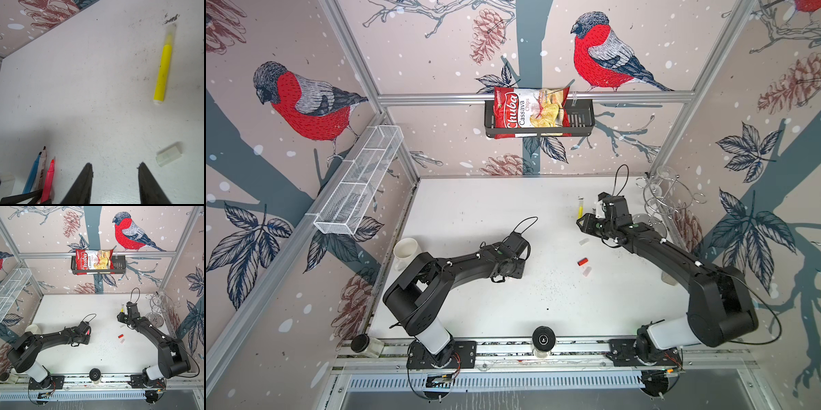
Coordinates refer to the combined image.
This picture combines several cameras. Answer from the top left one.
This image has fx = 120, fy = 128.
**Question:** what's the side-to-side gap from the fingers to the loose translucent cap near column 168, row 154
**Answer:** 8.1cm to the right

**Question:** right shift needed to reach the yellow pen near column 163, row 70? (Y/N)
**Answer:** Y

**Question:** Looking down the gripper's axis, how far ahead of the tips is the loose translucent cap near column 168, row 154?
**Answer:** 6.5cm

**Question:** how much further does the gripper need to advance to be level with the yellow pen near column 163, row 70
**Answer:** 14.2cm

